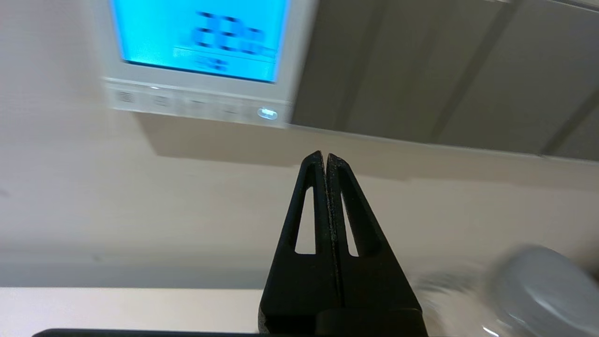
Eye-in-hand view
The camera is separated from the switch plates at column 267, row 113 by 15.4 centimetres.
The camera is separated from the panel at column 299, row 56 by 13.5 centimetres.
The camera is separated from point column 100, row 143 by 17.9 centimetres.
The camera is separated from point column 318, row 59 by 13.9 centimetres.
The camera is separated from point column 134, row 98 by 14.1 centimetres.
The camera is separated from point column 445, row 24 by 13.4 centimetres.
